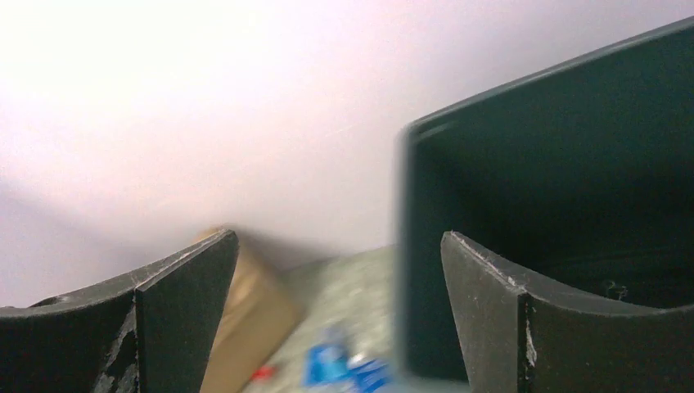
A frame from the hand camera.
Question: Not the pixel distance, the real one: how far is the dark green bin @ x=573, y=205 from the spot at x=626, y=172?
Answer: Roughly 7 cm.

Question: Looking at this photo, is the dark green bin @ x=573, y=205 farther from the camera than the spot at x=630, y=82?
Answer: Yes.

Question: What's the range from the camera to the spot at x=173, y=327?
Answer: Depth: 10 cm.

